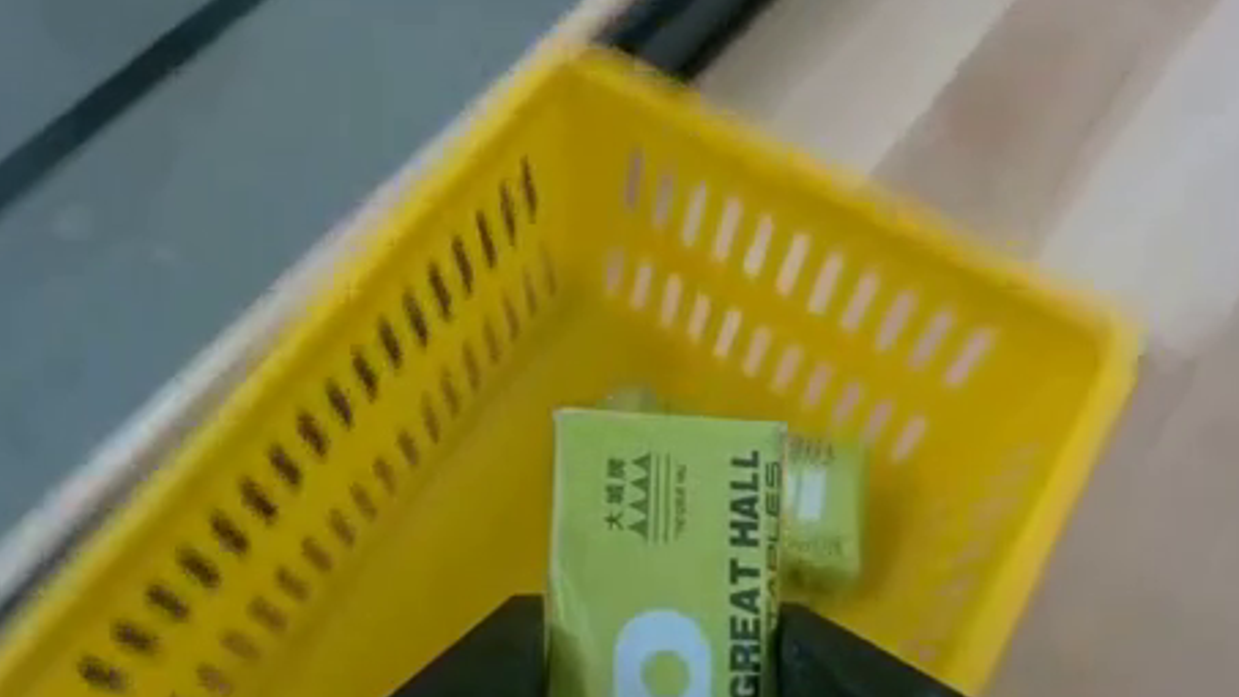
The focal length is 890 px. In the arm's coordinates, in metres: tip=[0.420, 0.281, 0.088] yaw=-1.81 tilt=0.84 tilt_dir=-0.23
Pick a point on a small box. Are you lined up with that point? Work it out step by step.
Small box: pixel (663, 640)
Going straight down, the gripper lands at: (658, 639)
Gap right in the image ≈ -0.001 m
Gap up in the image ≈ -0.004 m
Image right, in the arm's axes = (cos(yaw), sin(yaw)) = (cos(-1.81), sin(-1.81)) = (-0.237, -0.972)
Image up, in the arm's axes = (-sin(yaw), cos(yaw)) = (0.972, -0.237)
Move = gap right * image right + gap up * image up = -0.001 * (-0.237, -0.972) + (-0.004) * (0.972, -0.237) = (-0.004, 0.002) m
Target = tip + move = (0.420, 0.281) + (-0.004, 0.002) = (0.416, 0.283) m
Distance to move = sqrt((-0.004)^2 + 0.002^2) = 0.004 m
Lined up (within 0.02 m)? 0.004 < 0.02, so yes
